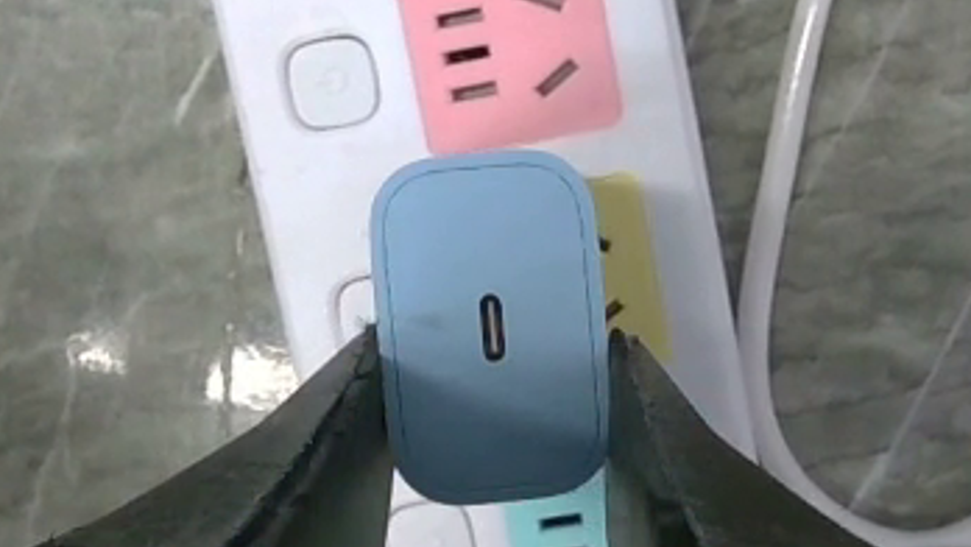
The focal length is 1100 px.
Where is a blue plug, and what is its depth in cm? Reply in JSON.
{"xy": [489, 266], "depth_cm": 13.1}
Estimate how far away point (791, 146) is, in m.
0.212
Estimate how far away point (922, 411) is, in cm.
21.9
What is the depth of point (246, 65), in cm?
18.9
